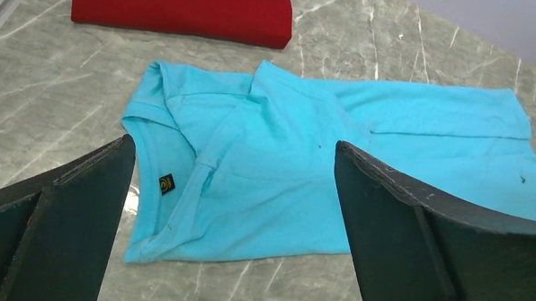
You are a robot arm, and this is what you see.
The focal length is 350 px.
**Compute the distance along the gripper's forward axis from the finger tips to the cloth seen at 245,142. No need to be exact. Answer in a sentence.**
Moving straight along its axis, the tool tip reaches the level of the cloth seen at 245,142 after 15 centimetres.

